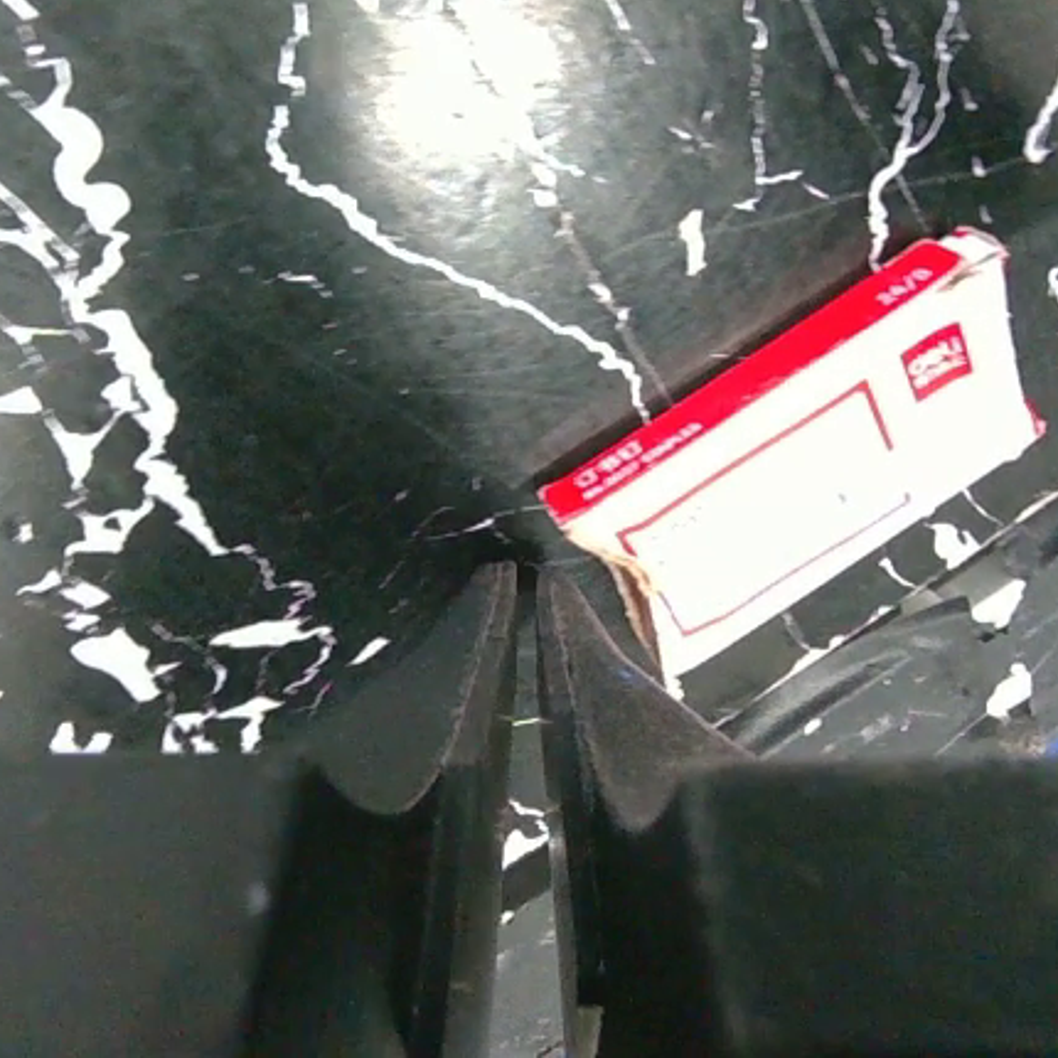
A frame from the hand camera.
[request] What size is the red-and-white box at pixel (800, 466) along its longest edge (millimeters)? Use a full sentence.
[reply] The estimate for the length of the red-and-white box at pixel (800, 466) is 66 mm.
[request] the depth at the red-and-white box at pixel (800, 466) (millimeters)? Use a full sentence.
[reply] The range from the camera to the red-and-white box at pixel (800, 466) is 141 mm.
